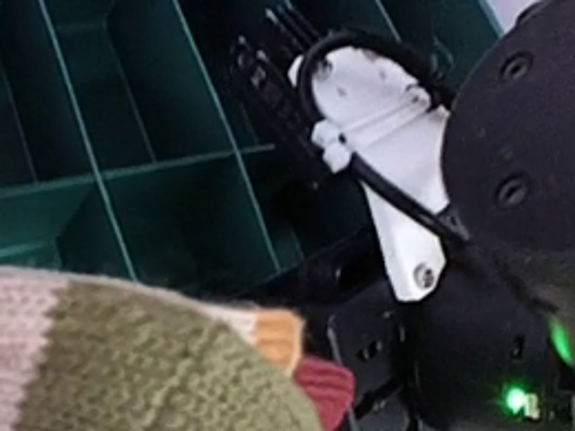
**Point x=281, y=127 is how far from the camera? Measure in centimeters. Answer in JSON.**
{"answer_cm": 22.5}

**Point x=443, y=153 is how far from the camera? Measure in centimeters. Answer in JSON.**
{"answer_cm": 12.1}

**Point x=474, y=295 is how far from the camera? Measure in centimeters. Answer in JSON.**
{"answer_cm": 19.5}

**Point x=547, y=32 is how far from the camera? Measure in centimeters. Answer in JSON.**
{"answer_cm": 11.8}

